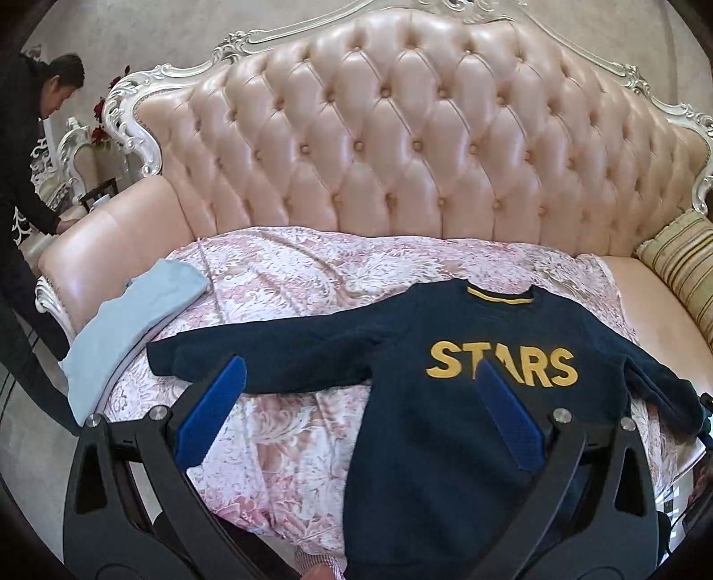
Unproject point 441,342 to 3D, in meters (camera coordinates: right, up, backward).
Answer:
(0.106, -0.079, -0.331)

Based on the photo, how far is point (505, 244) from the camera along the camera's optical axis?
57.8 cm

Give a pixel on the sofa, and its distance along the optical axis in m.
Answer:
(401, 134), 0.517 m

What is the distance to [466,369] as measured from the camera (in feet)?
0.950

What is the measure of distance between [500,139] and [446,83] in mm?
161

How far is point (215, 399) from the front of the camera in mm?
79

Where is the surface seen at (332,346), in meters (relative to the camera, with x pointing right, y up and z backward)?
(-0.030, -0.079, -0.320)

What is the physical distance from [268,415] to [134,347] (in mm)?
282

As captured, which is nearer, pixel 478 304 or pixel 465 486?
pixel 465 486

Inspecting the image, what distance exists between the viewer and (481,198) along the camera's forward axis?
1.811 feet

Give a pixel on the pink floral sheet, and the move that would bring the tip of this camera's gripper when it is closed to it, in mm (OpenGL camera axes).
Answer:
[276,277], offset (-150, 40, -362)

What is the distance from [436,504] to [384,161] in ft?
1.967

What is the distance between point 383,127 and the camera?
1.694 feet

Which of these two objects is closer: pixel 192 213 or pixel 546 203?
pixel 546 203

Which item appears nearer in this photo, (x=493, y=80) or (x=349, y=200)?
(x=493, y=80)

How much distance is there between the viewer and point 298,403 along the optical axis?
293mm

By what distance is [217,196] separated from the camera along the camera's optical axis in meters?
0.687

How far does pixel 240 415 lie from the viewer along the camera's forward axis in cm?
27.9

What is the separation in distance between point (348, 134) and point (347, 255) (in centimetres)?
27.0
